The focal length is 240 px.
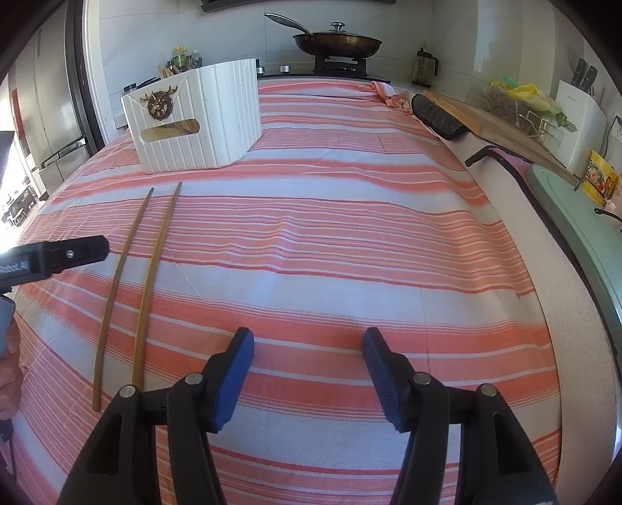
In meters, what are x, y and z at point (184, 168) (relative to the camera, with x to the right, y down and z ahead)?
(-0.152, -0.125, 0.249)

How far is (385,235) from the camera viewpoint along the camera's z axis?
17.0 cm

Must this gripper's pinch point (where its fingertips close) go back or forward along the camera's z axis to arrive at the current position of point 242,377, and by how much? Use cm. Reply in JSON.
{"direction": "back", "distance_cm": 3.6}

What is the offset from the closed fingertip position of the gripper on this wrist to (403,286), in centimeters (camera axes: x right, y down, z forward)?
(6.0, -2.5, 1.2)

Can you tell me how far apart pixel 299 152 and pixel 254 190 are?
0.09 meters

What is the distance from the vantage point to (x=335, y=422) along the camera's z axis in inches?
3.72

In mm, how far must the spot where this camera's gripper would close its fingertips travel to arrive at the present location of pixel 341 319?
20

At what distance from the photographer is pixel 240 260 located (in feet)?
0.52

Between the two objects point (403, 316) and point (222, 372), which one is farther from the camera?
point (403, 316)

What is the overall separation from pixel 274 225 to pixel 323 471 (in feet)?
0.53

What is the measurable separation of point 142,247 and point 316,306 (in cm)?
15.5

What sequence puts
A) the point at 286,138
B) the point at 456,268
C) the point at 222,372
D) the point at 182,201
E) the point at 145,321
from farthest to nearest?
the point at 286,138 > the point at 182,201 > the point at 456,268 > the point at 145,321 > the point at 222,372

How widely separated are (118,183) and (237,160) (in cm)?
19.7

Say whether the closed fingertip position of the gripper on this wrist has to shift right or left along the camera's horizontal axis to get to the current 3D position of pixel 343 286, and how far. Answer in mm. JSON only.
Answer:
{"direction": "right", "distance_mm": 21}

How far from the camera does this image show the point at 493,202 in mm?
182

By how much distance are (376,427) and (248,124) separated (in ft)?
1.06

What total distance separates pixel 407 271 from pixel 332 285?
0.170 ft

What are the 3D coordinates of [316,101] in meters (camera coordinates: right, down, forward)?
(0.023, -0.400, 0.469)

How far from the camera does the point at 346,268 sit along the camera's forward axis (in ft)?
0.50

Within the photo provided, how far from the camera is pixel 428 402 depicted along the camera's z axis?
0.06m

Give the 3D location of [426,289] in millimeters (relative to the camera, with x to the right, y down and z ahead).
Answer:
(77, 14, 139)

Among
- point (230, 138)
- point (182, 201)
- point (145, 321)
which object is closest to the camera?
point (145, 321)

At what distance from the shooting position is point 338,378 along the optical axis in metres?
0.11

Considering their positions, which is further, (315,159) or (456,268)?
(315,159)

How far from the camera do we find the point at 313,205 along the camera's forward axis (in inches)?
7.64

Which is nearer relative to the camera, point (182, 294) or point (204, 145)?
point (182, 294)

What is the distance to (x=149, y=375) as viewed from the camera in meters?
0.10
